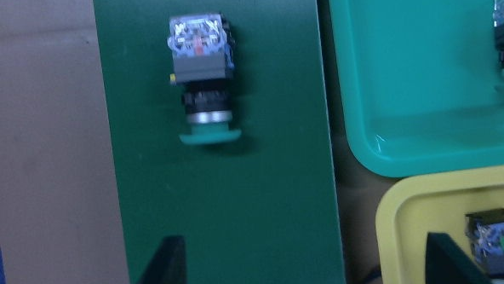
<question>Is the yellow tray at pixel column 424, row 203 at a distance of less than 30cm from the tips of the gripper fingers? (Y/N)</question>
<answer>Y</answer>
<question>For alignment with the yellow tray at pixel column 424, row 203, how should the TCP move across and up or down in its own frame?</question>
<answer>11.1cm to the right and 4.2cm down</answer>
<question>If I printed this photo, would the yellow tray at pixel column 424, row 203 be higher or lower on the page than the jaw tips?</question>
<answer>higher</answer>
